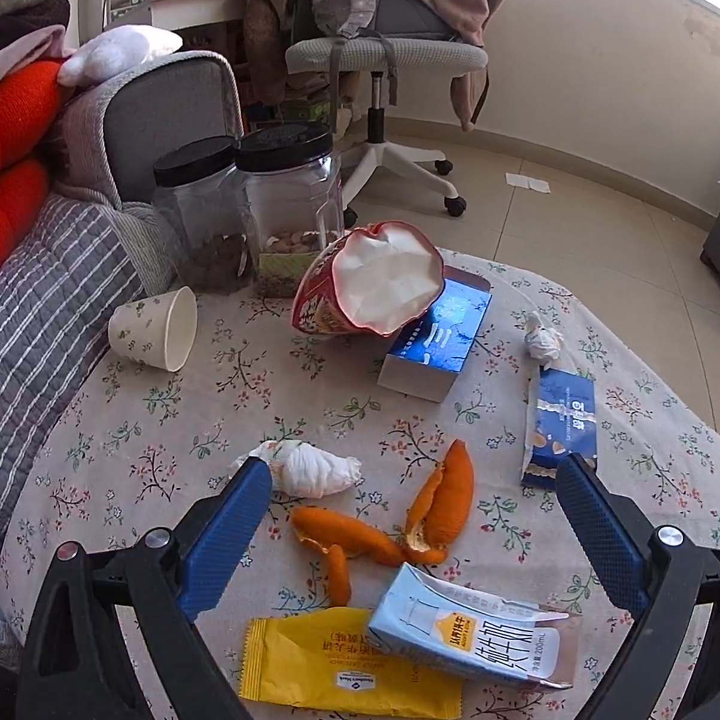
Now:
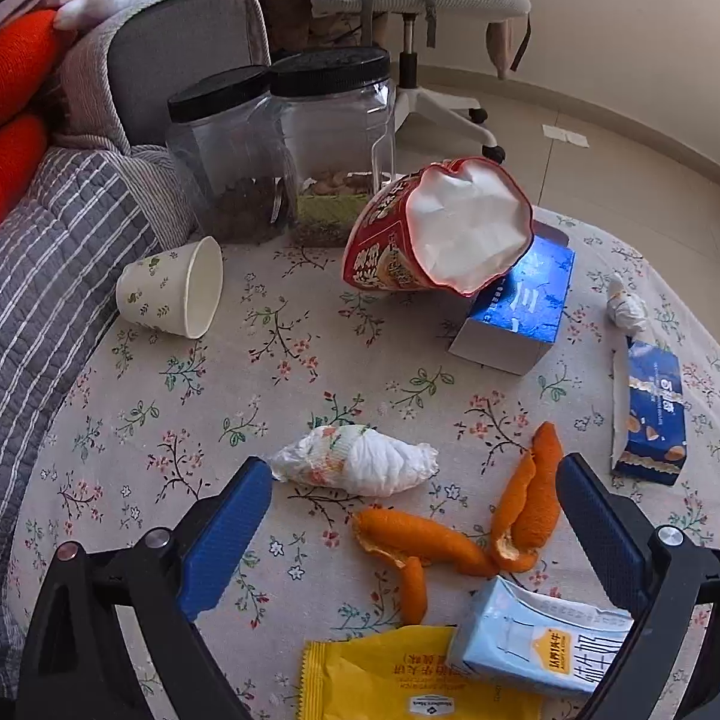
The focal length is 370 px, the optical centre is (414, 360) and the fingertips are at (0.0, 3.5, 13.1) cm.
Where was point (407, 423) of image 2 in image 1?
[340, 441]
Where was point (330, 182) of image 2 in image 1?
[288, 240]
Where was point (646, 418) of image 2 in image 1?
[553, 434]
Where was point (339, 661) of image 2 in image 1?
[276, 635]
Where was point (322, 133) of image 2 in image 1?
[277, 201]
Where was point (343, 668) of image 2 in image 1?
[280, 642]
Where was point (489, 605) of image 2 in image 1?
[394, 586]
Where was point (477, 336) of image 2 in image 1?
[397, 369]
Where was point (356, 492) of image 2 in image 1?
[294, 494]
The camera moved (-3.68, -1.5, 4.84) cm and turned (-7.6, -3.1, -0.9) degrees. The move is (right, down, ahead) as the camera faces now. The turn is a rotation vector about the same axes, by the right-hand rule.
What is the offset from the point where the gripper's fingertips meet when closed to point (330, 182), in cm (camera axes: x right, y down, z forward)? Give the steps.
Match in image 1: (288, 240)
Lens distortion: too large to triangulate
Estimated depth ≈ 26.3 cm
Right of the camera ≈ -6.6 cm
Down from the camera ≈ -14.1 cm
From the fingertips = (right, down, depth) - fingertips = (-6.6, -14.1, 26.3) - (0.0, 3.5, 13.1) = (-6.6, -17.6, 13.2) cm
If I closed now, would that point be between the fingertips? no
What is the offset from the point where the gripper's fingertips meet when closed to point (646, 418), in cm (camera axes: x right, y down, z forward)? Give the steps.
Match in image 1: (553, 434)
Lens distortion: too large to triangulate
Estimated depth ≈ 20.6 cm
Right of the camera ≈ 15.2 cm
Down from the camera ≈ 3.8 cm
From the fingertips = (right, down, depth) - fingertips = (15.2, 3.8, 20.6) - (0.0, 3.5, 13.1) = (15.2, 0.3, 7.5) cm
If I closed now, would that point be between the fingertips? no
